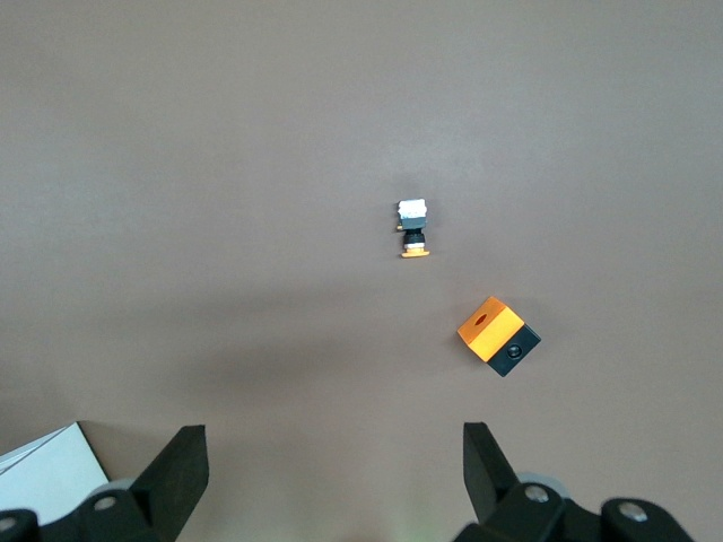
Of the surface at x=501, y=318 and the surface at x=75, y=347, which one is farther from the camera? surface at x=75, y=347
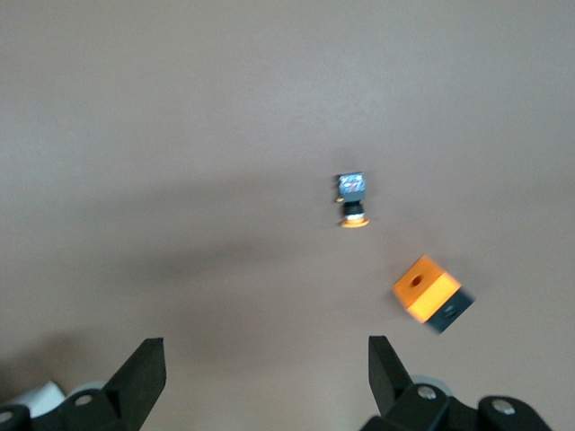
Of the surface at x=554, y=247 and the surface at x=508, y=37, which one is farther from the camera? surface at x=554, y=247
